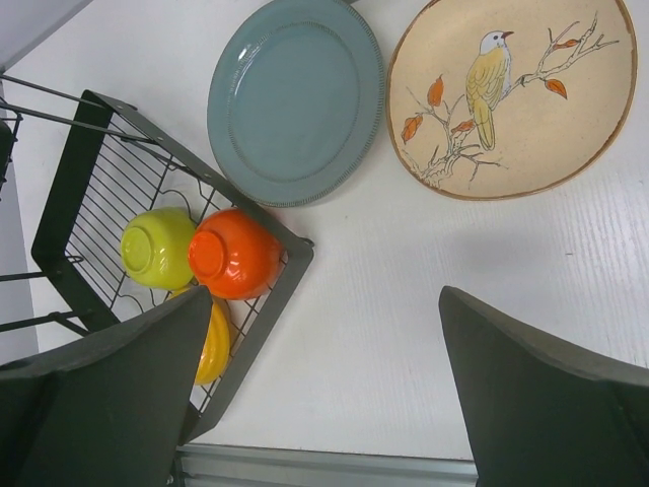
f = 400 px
Relative to the gripper, the grey-blue plate seen at (296, 101) is on the left.
Projected onto the approach axis, the distance from the fingertips to the grey-blue plate seen at (296, 101) comes to 12.3 in.
The approach depth from the fingertips to the yellow bowl seen at (156, 238) is about 9.0 in.
To be in line with the yellow bowl seen at (156, 238), the fingertips should slide 8.0 in left.
